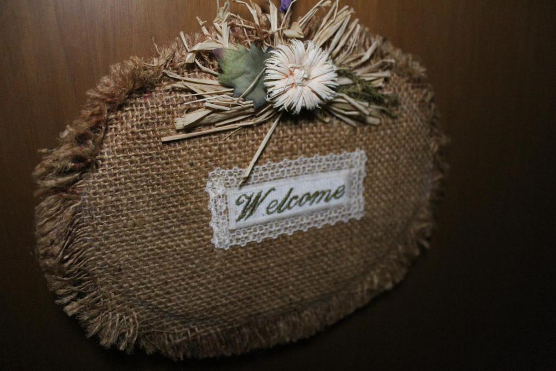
To grasp the green fabric leaf, what opening width is needed? No need to be exact.
29 mm
Judging by the image, how wide do you think the oval burlap shape is? No need to be exact.
195 mm
Can I get the width of the white straw flower? No need to be exact.
33 mm
Based on this photo, what's the distance between the green fabric leaf at (x=244, y=71) and the oval burlap shape at (x=168, y=234)? No need to be exact.
84 mm
